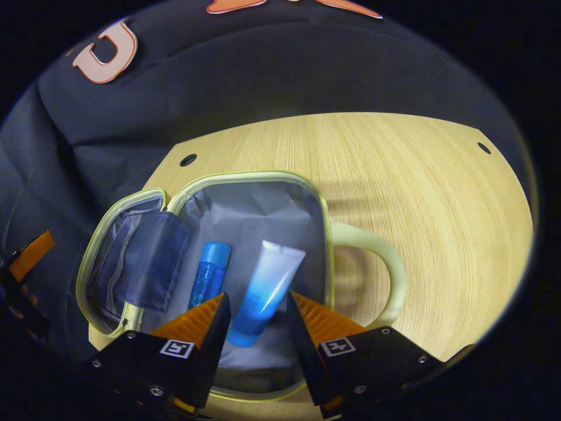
From where the camera sits, does the open suitcase at (252, 216) lie nearer than the dark inner pocket at (153, 257)? Format: JSON
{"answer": false}
In this image, which is closer: pixel (361, 156) or the blue bottle at (210, 272)? Format: JSON
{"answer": "blue bottle at (210, 272)"}
Judge whether pixel (353, 90) lies more than 0.7 m away from the camera. Format: JSON
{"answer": false}
I want to know how far pixel (363, 141) is from the camera. (Unit: m) Format: JSON
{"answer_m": 0.332}
How far back from the lens is pixel (273, 235) in m? Format: JSON
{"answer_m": 0.245}
